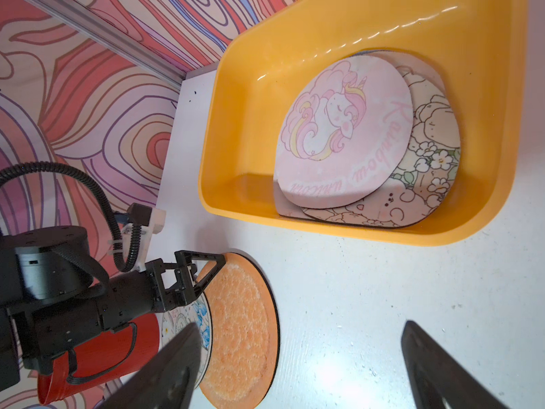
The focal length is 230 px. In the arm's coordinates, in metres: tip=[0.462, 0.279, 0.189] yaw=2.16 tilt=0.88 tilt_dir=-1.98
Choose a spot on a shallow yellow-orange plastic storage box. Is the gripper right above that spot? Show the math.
Shallow yellow-orange plastic storage box: pixel (467, 36)
Where the gripper would land: (398, 295)
Offset right in the picture ~ 0.088 m
Offset up in the picture ~ 0.233 m
Picture right, in the arm's axes = (cos(yaw), sin(yaw)) = (cos(2.16), sin(2.16)) = (-0.556, 0.831)
Picture up, in the arm's axes = (-sin(yaw), cos(yaw)) = (-0.831, -0.556)
Move = offset right * picture right + offset up * picture up = 0.088 * (-0.556, 0.831) + 0.233 * (-0.831, -0.556) = (-0.243, -0.056) m
Goal = tip + move = (0.462, 0.279) + (-0.243, -0.056) = (0.219, 0.223) m
Length of the move = sqrt((-0.243)**2 + (-0.056)**2) = 0.249 m
Lined up (within 0.02 m)? 0.249 >= 0.02, so no
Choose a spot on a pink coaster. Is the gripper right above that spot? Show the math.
Pink coaster: pixel (346, 128)
Where the gripper would land: (398, 295)
Offset right in the picture ~ -0.034 m
Offset up in the picture ~ 0.168 m
Picture right, in the arm's axes = (cos(yaw), sin(yaw)) = (cos(2.16), sin(2.16)) = (-0.556, 0.831)
Picture up, in the arm's axes = (-sin(yaw), cos(yaw)) = (-0.831, -0.556)
Move = offset right * picture right + offset up * picture up = -0.034 * (-0.556, 0.831) + 0.168 * (-0.831, -0.556) = (-0.121, -0.122) m
Goal = tip + move = (0.462, 0.279) + (-0.121, -0.122) = (0.341, 0.157) m
Length of the move = sqrt((-0.121)**2 + (-0.122)**2) = 0.172 m
Lined up (within 0.02 m)? 0.172 >= 0.02, so no
